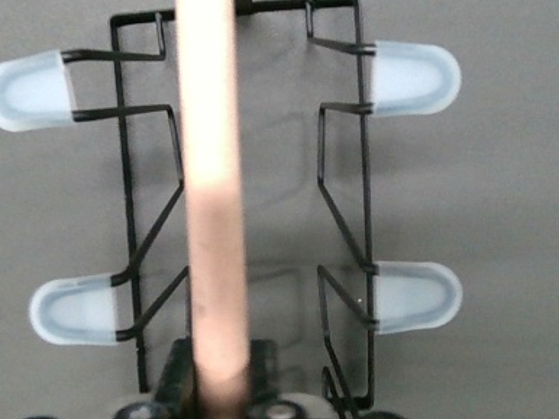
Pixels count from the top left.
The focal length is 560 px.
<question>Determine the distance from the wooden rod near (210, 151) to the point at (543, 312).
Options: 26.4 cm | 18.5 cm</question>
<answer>26.4 cm</answer>
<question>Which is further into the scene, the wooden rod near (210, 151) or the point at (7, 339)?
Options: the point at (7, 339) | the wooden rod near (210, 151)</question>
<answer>the point at (7, 339)</answer>
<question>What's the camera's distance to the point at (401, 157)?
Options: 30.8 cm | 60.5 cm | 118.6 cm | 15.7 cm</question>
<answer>30.8 cm</answer>
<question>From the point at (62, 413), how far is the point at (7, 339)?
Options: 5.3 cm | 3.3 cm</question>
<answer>5.3 cm</answer>
